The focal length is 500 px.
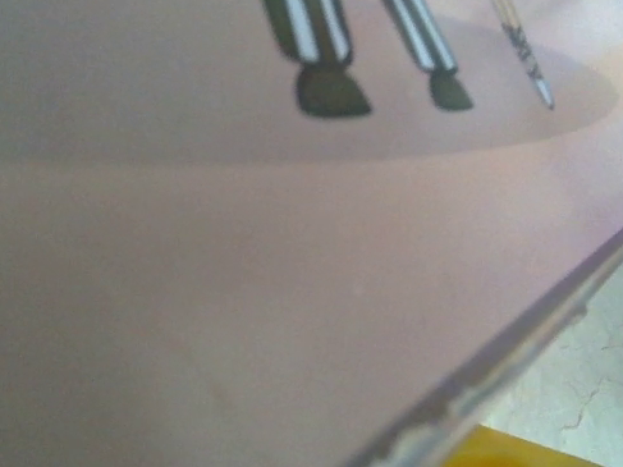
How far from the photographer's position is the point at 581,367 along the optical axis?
24.4cm

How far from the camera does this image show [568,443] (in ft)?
0.690

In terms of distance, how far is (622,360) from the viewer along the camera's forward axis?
0.284m

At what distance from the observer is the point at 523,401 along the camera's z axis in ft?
0.649
